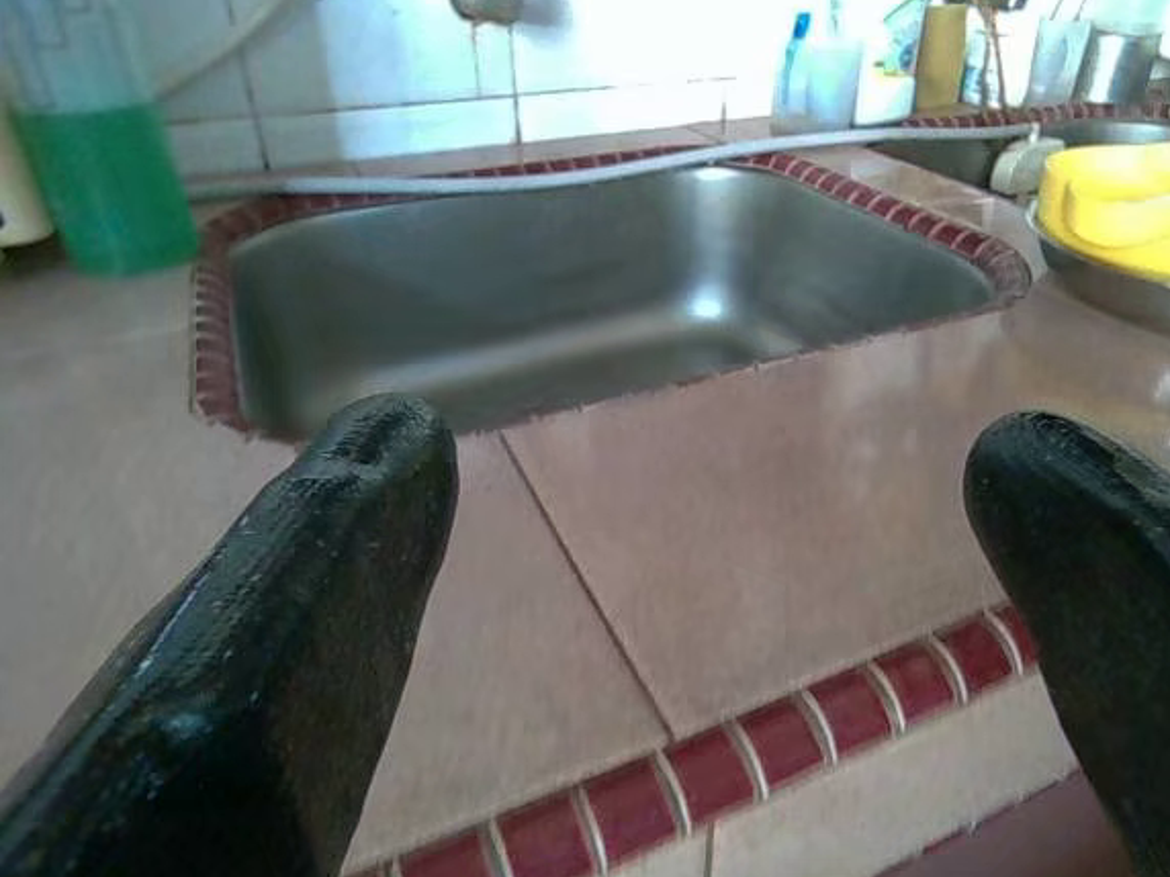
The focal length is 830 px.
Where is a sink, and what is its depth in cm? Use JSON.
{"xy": [594, 285], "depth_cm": 66.9}
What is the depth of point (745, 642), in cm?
22.0
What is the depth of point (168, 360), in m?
0.354
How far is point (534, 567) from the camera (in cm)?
24.3
